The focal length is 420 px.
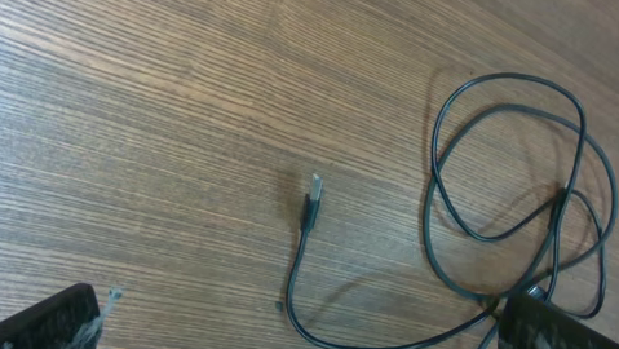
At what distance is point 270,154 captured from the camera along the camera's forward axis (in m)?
0.239

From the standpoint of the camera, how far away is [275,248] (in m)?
0.238

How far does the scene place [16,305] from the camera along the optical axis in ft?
0.612

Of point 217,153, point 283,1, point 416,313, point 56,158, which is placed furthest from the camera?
point 416,313

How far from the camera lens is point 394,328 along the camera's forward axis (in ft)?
0.874

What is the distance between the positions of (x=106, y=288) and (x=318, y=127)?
14.2cm

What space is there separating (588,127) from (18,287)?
417 millimetres

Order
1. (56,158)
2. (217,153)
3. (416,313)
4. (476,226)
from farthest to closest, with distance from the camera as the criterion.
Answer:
(476,226) > (416,313) > (217,153) > (56,158)

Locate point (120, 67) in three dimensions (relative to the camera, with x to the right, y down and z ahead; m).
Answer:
(-0.096, -0.054, 0.209)

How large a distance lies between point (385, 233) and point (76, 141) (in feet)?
0.597

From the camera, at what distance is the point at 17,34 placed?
192 mm

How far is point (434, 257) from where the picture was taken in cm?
28.1

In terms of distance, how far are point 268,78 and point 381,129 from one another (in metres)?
0.081

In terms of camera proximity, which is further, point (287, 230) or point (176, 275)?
point (287, 230)

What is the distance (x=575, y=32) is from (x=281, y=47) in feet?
0.903

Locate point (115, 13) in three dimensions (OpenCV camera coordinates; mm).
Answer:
(-99, -82, 210)

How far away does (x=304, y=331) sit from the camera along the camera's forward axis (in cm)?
24.1

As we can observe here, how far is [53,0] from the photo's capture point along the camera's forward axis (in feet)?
0.651

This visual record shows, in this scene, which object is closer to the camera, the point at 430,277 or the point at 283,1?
the point at 283,1

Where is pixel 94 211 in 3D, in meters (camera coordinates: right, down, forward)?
(-0.104, 0.018, 0.201)

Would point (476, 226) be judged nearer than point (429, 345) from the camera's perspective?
No

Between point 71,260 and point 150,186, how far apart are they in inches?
1.93

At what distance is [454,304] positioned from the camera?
28.7cm
